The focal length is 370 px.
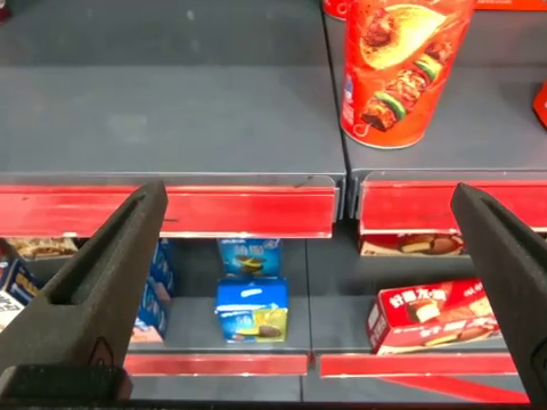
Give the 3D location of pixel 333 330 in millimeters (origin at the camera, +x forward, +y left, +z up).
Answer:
(562, -91, -191)

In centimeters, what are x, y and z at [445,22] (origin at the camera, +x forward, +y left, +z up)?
(19.4, -9.1, 9.7)

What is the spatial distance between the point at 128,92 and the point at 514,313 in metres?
0.315

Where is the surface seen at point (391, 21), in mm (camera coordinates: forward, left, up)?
(198, -64, 100)

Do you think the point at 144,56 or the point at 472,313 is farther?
the point at 472,313

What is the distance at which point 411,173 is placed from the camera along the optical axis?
24.4cm

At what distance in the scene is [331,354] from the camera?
1.779ft

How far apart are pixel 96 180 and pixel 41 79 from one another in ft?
0.475

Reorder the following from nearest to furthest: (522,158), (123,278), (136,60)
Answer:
(123,278), (522,158), (136,60)

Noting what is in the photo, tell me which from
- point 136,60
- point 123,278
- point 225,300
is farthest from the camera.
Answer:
point 225,300

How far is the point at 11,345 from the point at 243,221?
19.5 centimetres

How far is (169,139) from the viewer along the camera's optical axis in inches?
10.96

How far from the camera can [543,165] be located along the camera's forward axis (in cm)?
24.3

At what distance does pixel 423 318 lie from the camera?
470 mm

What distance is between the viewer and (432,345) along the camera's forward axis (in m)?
0.526

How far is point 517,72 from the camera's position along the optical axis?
0.305 m

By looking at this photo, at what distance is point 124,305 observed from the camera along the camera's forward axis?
91 millimetres

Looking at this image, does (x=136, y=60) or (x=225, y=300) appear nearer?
(x=136, y=60)

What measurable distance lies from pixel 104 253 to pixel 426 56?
0.650ft

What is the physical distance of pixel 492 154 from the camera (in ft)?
0.822

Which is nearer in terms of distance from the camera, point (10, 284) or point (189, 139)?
point (189, 139)

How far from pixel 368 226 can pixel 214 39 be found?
0.237m

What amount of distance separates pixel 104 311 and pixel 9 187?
9.24 inches
